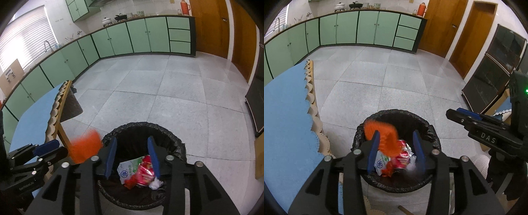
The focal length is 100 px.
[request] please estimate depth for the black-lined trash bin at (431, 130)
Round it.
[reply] 40 cm
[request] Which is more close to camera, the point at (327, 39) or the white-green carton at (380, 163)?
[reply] the white-green carton at (380, 163)
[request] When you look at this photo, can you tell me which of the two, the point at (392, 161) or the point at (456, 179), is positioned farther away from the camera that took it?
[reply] the point at (392, 161)
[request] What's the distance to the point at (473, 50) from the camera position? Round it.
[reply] 136 cm
